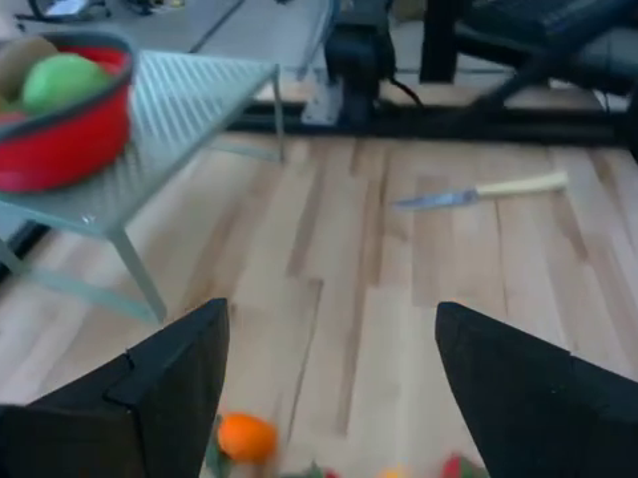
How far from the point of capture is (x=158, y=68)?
1.703ft

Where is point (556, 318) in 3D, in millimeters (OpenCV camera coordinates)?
(216, 73, 403)

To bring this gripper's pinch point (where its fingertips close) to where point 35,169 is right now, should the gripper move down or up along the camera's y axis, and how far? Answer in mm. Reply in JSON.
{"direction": "up", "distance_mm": 74}

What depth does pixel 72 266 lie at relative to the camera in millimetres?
475

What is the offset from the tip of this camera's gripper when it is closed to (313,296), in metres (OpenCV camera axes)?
(-0.011, 0.038, 0.322)

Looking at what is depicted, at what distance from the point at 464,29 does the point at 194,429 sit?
2.747 ft

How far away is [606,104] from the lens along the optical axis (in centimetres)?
65.3

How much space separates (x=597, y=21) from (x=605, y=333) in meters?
0.355

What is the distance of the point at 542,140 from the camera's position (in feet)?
1.968

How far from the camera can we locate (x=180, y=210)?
538 mm

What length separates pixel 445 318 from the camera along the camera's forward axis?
0.344 feet

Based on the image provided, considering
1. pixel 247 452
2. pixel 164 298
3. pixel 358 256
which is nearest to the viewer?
pixel 247 452

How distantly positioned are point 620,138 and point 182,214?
0.577 metres

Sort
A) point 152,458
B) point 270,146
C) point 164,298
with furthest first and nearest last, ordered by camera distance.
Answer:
point 270,146, point 164,298, point 152,458

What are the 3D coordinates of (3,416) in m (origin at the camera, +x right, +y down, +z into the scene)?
(-0.027, 0.015, 0.034)

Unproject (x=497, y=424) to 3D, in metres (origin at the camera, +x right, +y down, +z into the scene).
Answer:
(0.033, 0.035, 0.082)

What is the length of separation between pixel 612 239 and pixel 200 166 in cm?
50.9

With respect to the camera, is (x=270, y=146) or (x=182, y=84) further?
(x=270, y=146)

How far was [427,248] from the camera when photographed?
18.61 inches

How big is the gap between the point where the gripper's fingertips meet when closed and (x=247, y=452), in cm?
23.0

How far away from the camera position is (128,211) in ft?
1.085

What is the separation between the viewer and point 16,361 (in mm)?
387

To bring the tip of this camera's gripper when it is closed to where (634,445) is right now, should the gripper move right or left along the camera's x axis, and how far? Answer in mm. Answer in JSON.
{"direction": "right", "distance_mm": 35}

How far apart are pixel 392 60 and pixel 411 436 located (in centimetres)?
46.8

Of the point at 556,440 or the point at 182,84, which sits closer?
the point at 556,440

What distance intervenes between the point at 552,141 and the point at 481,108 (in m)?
0.108
